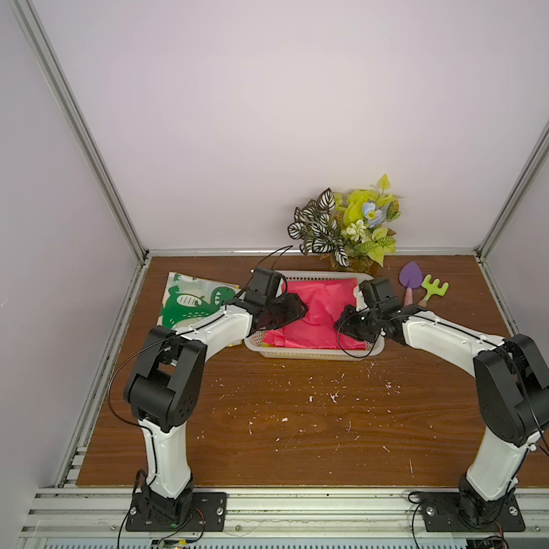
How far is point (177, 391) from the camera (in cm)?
51.0
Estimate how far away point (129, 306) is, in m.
1.142
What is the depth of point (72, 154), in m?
0.927
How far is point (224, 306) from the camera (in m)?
0.705
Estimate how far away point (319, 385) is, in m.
0.932
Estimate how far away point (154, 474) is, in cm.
61.4
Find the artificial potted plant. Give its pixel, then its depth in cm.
(353, 229), 96.0 cm
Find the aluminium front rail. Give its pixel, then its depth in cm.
(392, 512), 76.1 cm
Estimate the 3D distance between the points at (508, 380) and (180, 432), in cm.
50.0
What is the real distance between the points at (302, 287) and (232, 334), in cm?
38.2
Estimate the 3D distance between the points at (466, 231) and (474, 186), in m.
0.193
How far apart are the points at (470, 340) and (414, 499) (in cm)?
42.9
